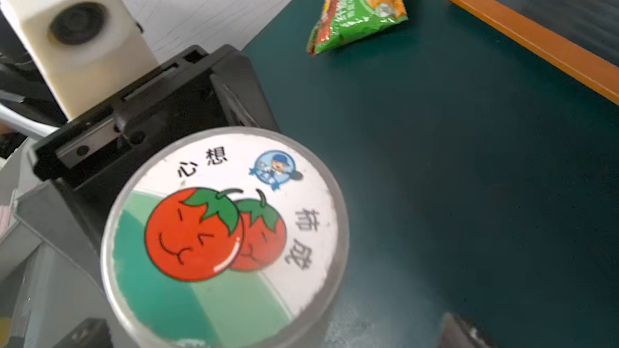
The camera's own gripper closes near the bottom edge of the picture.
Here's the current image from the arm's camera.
Query: What forward distance along the tool axis separates the fingertips from the tomato jar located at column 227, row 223?
Result: ~2.0 centimeters
Query: Would you say the tomato jar is left or right of the gripper?
Result: Left
Query: As seen by the hand camera, should the hand move up or down to line up on the tomato jar?
Result: Up
